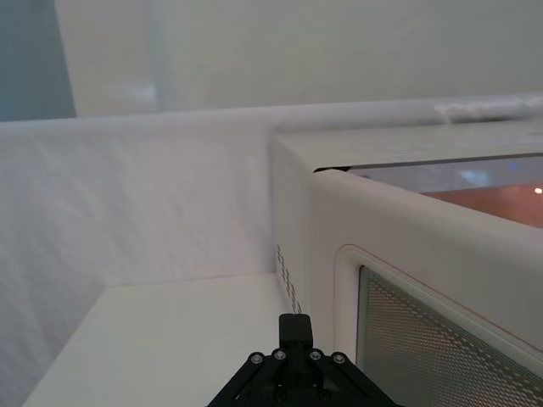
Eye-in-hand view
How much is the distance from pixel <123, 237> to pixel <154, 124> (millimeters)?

203 mm.

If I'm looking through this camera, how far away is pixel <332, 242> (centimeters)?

25.1 cm.

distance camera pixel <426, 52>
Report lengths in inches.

25.7 in.

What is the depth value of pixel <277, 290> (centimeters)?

57.5 cm.

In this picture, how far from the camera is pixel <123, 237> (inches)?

22.5 in.

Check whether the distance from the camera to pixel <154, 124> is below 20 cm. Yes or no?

No.

